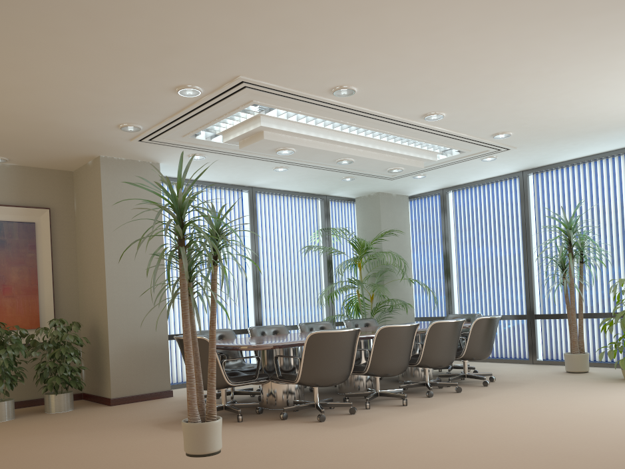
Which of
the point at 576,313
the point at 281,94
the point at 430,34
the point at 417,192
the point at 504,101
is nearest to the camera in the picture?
the point at 430,34

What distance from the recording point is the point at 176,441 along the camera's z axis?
478cm

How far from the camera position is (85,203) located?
759 cm

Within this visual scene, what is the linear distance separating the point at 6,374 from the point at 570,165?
8084 mm

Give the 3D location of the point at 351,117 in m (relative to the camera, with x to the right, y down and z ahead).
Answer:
(0.40, -1.22, 6.36)

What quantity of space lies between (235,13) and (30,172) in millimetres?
4723

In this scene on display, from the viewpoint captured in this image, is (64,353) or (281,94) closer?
(281,94)

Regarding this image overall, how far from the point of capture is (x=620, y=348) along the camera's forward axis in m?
7.07

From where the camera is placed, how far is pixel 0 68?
4698mm

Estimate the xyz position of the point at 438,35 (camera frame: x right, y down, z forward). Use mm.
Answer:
(933, -1463, 4573)

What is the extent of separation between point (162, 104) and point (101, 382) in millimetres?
3593

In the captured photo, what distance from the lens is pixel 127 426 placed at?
18.1ft

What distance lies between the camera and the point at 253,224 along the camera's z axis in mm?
9468

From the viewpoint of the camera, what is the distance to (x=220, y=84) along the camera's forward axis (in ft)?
17.3

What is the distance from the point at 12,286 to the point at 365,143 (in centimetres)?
467

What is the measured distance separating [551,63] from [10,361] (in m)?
6.07

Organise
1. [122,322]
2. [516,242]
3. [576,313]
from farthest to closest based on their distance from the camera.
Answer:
[516,242] > [576,313] > [122,322]

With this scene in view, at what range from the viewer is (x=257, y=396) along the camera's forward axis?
712cm

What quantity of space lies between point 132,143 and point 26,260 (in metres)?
2.10

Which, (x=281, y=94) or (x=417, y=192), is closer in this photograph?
(x=281, y=94)

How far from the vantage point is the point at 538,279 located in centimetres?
927

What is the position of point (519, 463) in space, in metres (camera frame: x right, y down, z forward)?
(1.34, 1.47, 3.67)

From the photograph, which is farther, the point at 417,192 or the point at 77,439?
the point at 417,192
